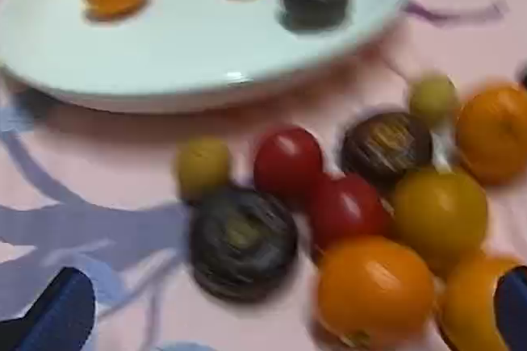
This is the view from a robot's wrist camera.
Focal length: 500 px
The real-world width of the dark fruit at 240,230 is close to 4 cm.
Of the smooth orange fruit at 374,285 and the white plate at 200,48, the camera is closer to the smooth orange fruit.
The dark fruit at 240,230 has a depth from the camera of 17 cm.
